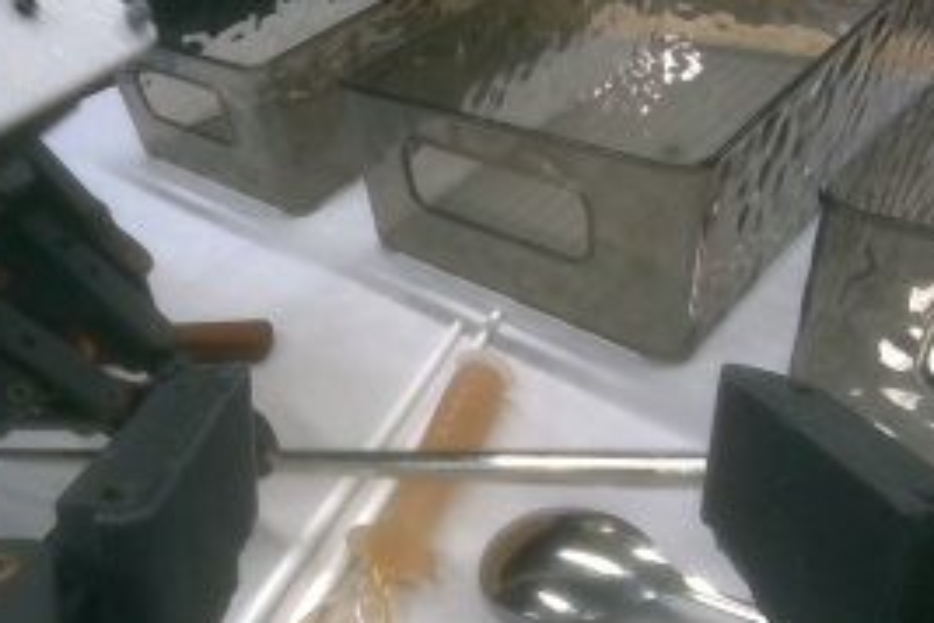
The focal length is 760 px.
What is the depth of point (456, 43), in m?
0.34
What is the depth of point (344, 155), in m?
0.38
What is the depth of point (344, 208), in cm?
37.5
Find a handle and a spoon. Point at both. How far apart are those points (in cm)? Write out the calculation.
Handle: pixel (390, 540), depth ≈ 21.5 cm
Spoon: pixel (575, 565), depth ≈ 20.5 cm
Difference across the image ≈ 5.0 cm
Depth difference = 21.5 − 20.5 = 1.0 cm
Straight-line distance = √(difference across the image² + depth difference²) = √(5.0² + 1.0²) = 5.1 cm
